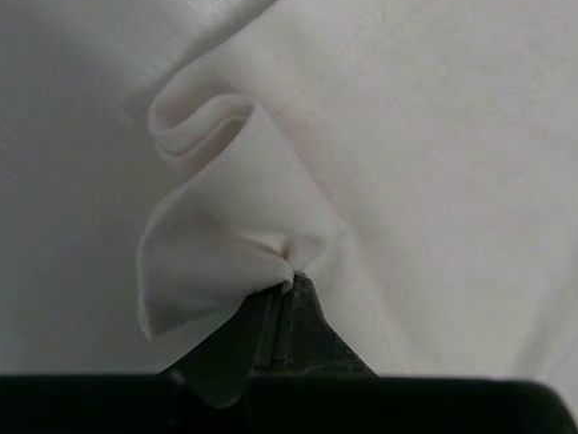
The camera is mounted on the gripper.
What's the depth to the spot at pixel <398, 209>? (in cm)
roughly 15.4 cm
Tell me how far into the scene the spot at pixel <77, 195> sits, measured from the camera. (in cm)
roughly 12.7 cm
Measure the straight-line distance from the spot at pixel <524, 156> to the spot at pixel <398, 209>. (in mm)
roughly 42 mm
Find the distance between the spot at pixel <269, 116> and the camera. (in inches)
roughly 5.1 in
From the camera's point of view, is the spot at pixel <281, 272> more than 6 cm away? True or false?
true
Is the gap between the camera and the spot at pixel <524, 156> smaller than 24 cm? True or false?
true
